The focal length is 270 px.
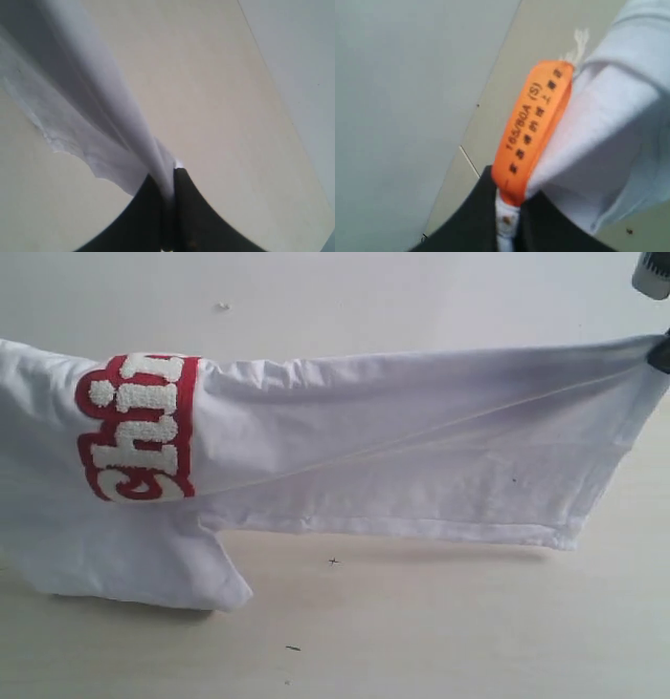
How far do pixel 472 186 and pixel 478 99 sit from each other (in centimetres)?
20.5

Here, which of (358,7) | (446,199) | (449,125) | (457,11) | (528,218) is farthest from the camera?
(446,199)

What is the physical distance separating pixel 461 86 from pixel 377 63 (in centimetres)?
16.8

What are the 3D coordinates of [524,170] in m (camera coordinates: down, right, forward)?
(0.013, 0.007, 0.080)

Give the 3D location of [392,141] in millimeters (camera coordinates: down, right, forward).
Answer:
(30, -217, 531)

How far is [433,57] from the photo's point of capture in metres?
0.46

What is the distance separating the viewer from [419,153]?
59.5 centimetres

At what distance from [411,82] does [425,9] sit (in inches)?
5.05

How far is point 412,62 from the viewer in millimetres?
448

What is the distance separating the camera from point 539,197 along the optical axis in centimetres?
8.8

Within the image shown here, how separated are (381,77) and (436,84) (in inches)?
3.91

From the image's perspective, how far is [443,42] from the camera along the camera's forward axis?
1.503ft

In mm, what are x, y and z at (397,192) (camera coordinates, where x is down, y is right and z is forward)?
(155, -245, 637)

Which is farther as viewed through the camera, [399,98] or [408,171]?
[408,171]

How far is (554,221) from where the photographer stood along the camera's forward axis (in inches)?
2.95

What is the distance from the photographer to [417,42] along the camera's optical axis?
0.43 m

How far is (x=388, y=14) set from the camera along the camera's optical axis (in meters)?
0.38

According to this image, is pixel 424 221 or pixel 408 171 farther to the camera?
pixel 424 221

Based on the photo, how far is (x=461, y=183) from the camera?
0.68 m

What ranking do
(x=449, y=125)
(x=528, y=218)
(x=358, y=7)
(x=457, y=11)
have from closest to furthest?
(x=528, y=218) < (x=358, y=7) < (x=457, y=11) < (x=449, y=125)

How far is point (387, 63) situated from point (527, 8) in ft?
0.89

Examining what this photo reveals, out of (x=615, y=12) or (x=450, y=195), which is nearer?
(x=615, y=12)

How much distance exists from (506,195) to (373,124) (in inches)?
18.25
